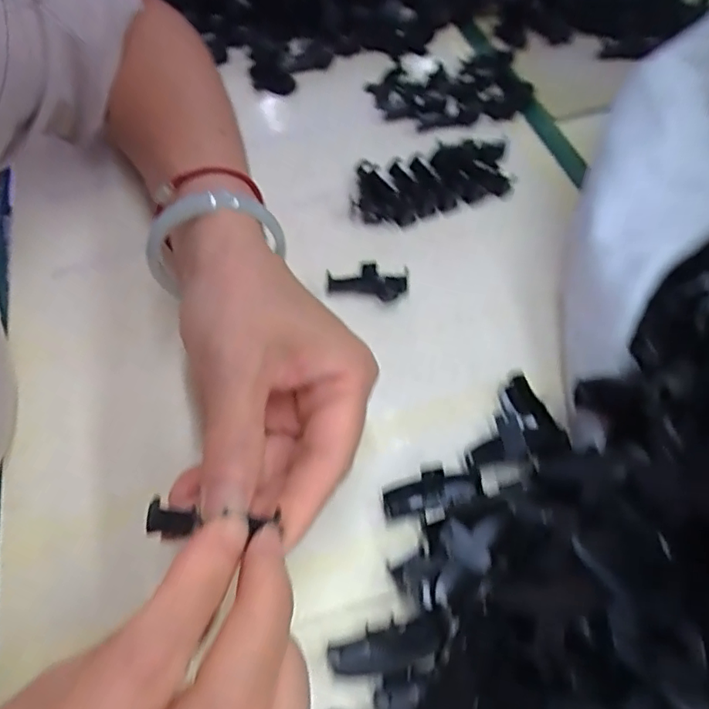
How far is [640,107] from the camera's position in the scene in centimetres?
27.9

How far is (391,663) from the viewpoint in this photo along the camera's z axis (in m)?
0.201

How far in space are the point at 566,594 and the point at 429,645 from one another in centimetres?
5.3

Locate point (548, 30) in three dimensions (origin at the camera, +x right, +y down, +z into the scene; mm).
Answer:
(138, -231, 412)

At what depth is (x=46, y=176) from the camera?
1.215ft

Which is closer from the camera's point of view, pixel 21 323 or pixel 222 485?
pixel 222 485

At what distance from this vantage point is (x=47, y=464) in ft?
0.844

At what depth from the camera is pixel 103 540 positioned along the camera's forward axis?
237mm

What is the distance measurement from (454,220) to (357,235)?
0.056 meters

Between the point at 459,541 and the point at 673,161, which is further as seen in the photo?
the point at 673,161

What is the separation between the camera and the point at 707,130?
260 mm

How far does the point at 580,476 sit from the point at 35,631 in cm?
21.7

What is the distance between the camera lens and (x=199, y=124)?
0.314 meters

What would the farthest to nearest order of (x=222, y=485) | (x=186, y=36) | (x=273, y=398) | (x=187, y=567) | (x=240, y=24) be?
(x=240, y=24), (x=186, y=36), (x=273, y=398), (x=222, y=485), (x=187, y=567)

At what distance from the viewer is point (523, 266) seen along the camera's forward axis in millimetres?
302

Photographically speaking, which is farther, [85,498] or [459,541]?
[85,498]

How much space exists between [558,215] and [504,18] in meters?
0.193

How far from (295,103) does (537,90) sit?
0.159 meters

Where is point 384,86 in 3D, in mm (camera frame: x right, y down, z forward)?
(20, -181, 389)

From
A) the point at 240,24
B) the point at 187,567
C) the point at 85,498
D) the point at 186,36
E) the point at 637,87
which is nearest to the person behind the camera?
the point at 187,567

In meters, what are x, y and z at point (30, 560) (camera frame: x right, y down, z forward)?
(-0.131, 0.083, 0.234)

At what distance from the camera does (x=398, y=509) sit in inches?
9.20

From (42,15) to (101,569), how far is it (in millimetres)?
244
